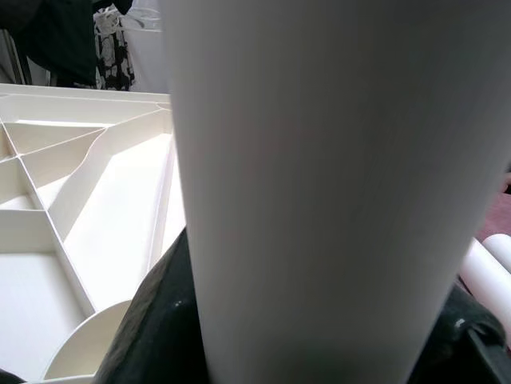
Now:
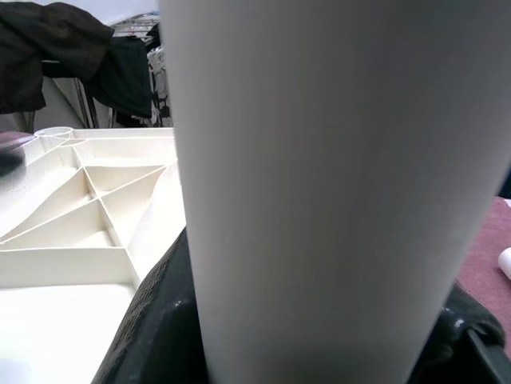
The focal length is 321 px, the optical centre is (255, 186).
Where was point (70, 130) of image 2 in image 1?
out of view
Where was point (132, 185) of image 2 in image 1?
[61, 145]
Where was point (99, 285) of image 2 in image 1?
[12, 252]
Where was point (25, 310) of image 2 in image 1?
out of view
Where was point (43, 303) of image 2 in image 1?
out of view
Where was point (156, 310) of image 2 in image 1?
on the gripper
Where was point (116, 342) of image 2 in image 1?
on the gripper
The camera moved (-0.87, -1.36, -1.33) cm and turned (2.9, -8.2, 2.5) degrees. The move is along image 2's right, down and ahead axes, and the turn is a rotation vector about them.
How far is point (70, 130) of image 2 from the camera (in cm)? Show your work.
Same point in image 1: out of view, so can't triangulate
Depth by eye ≈ 49.3 cm
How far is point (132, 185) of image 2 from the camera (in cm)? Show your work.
Same point in image 1: (61, 145)
Lens distortion: small
Corrected for the turn = (61, 145) rotated by (-2.9, 8.2, -2.5) degrees = (119, 171)
Disparity in y = 171 - 185 = -14 px
Pixels from centre = 171 - 186 = -15 px
Depth = (focal length * move down - pixels from centre * move ahead) / disparity = (321 * (-1.36) - (-15) * (-1.33)) / (-14) = (-436.56 - 19.95) / (-14) = -456.51 / (-14) = 32.6 cm
